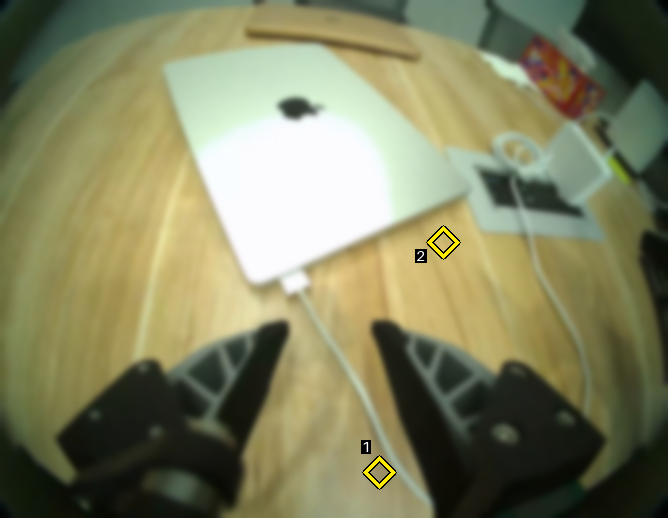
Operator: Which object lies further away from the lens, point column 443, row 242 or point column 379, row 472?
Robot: Point column 443, row 242
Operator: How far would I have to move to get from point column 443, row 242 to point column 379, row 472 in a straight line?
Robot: 7.1 inches
